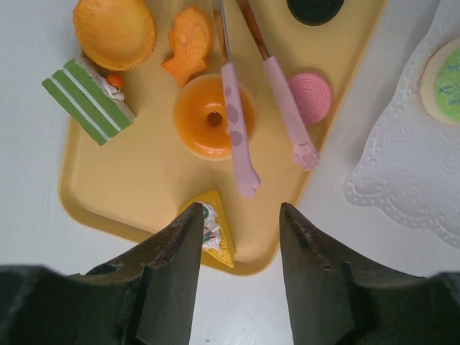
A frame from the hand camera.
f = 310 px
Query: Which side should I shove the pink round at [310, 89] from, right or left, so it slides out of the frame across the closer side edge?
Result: Left
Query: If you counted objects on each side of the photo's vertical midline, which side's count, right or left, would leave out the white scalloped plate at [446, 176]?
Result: Left
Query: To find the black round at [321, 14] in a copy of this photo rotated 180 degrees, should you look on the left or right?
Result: Left
